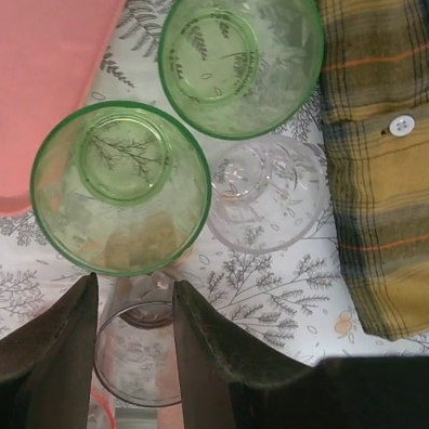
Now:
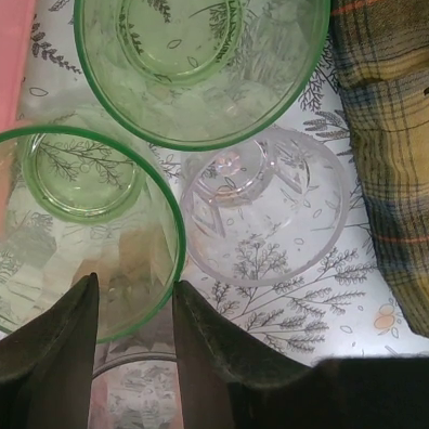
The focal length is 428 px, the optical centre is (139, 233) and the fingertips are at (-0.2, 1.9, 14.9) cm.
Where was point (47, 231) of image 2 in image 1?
[84, 208]
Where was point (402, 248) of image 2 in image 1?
[360, 255]
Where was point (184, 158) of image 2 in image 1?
[202, 163]
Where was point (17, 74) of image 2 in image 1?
[89, 78]
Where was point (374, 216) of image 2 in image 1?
[341, 228]
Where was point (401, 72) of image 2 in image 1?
[366, 116]
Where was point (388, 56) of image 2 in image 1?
[358, 104]
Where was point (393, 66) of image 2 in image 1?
[361, 111]
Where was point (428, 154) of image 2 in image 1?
[382, 179]
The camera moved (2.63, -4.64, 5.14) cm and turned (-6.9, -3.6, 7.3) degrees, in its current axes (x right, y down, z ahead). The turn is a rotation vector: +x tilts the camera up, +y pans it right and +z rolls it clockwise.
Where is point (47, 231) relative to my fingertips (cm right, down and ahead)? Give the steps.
In image 1: (84, 208)
Lens distortion: small
Without the rotation = (84, 208) rotated by (6.9, 3.6, -7.3) degrees = (105, 162)
Parallax in y = 162 - 231 = -69 px
Pixels from centre = 162 - 233 = -71 px
Depth = (focal length * move down - pixels from centre * move ahead) / parallax = (428 * (-4.64) - (-71) * 5.14) / (-69) = (-1985.92 - (-364.94)) / (-69) = -1620.98 / (-69) = 23.5 cm
Right of the camera = (x - centre x) * depth / focal length = (47 - 139) * 23.5 / 428 = -5.1 cm
Down from the camera = (y - centre y) * depth / focal length = (231 - 233) * 23.5 / 428 = -0.1 cm
From the fingertips = (right, down, depth) - fingertips = (-5.1, -0.1, 23.5) - (-0.2, 1.9, 14.9) = (-4.9, -2.0, 8.6) cm
Between the fingers? no
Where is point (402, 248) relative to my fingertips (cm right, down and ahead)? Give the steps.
In image 1: (360, 255)
Lens distortion: small
Without the rotation = (360, 255) rotated by (6.9, 3.6, -7.3) degrees = (394, 172)
Parallax in y = 172 - 248 = -76 px
Pixels from centre = 172 - 233 = -61 px
Depth = (focal length * move down - pixels from centre * move ahead) / parallax = (428 * (-4.64) - (-61) * 5.14) / (-76) = (-1985.92 - (-313.54)) / (-76) = -1672.38 / (-76) = 22.0 cm
Right of the camera = (x - centre x) * depth / focal length = (402 - 139) * 22.0 / 428 = 13.5 cm
Down from the camera = (y - centre y) * depth / focal length = (248 - 233) * 22.0 / 428 = 0.8 cm
From the fingertips = (right, down, depth) - fingertips = (13.5, 0.8, 22.0) - (-0.2, 1.9, 14.9) = (13.7, -1.1, 7.1) cm
Between the fingers? no
